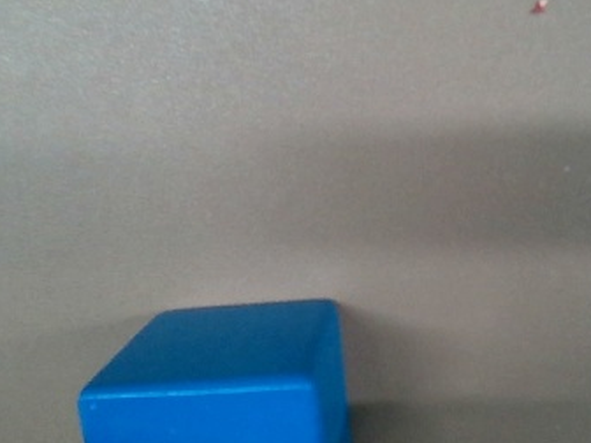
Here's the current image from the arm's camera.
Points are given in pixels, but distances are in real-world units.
The straight-line distance between pixel [166, 264] and pixel [554, 30] is 11 cm.
The 3D distance between pixel [481, 106] and pixel [234, 23] comes to 6 cm.
Pixel [581, 406] and pixel [423, 36] are 11 cm apart.
The distance between the lens and pixel [234, 23] is 17 cm.
Looking through the camera, pixel [481, 106] is about 16 cm away.
